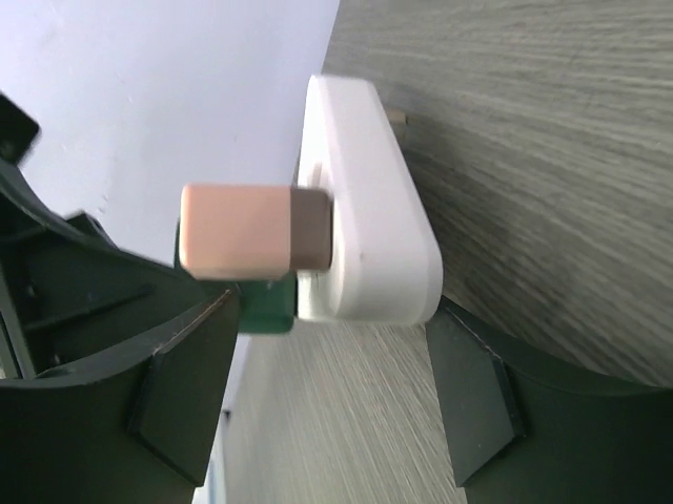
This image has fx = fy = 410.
Please find the distance between the white socket block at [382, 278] and the gripper's fingertips.
Answer: About 42 mm.
